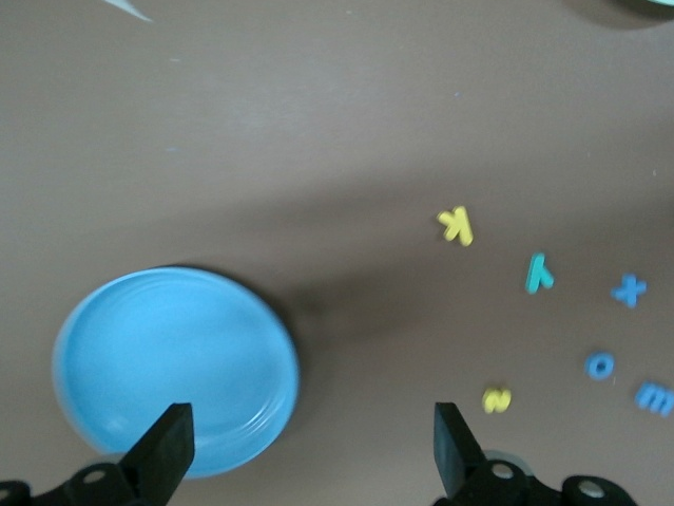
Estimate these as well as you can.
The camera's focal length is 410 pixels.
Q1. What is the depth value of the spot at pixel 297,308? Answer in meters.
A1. 0.361 m

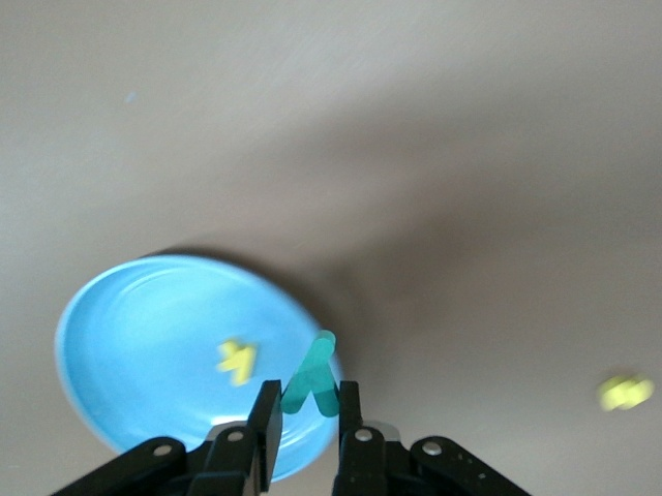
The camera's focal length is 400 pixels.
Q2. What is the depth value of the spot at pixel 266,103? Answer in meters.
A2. 0.227 m

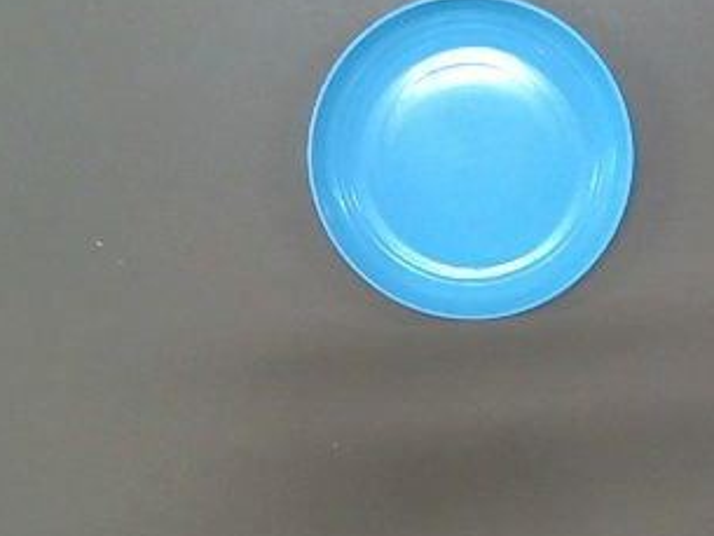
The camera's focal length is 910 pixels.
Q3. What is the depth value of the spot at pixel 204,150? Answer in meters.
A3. 0.593 m

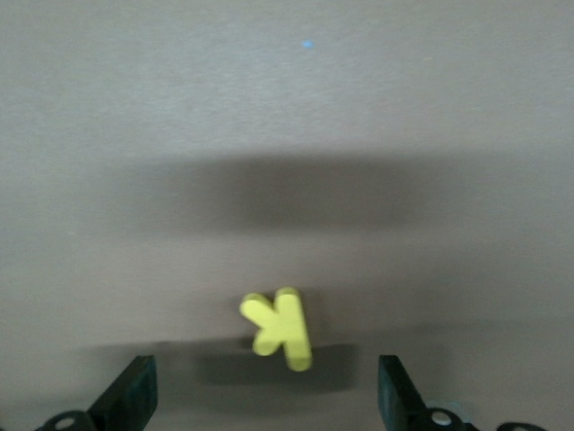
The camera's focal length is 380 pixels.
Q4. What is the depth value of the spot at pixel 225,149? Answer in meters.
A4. 0.142 m

